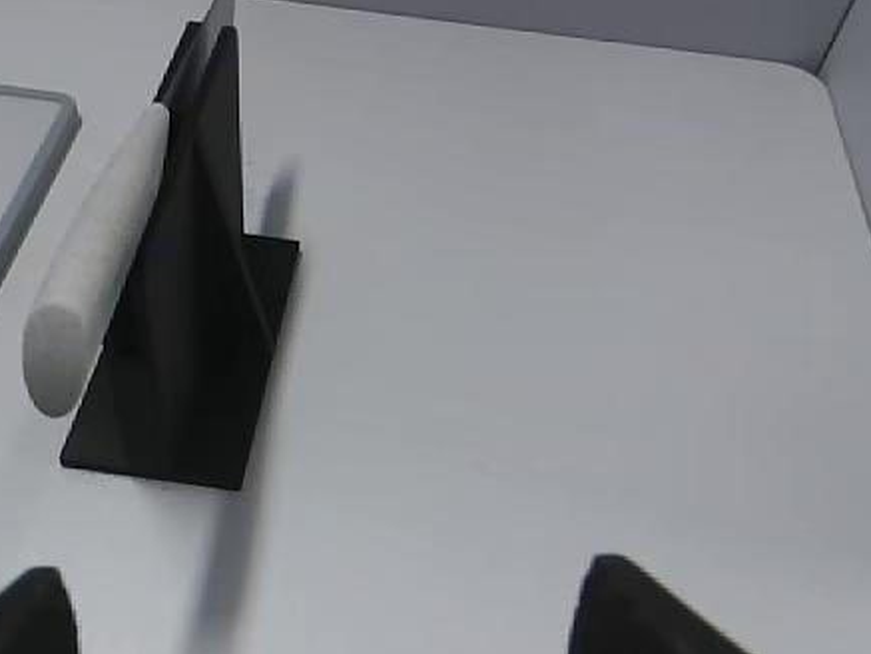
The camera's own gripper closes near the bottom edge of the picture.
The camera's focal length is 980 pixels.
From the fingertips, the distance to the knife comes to 19.8 cm.
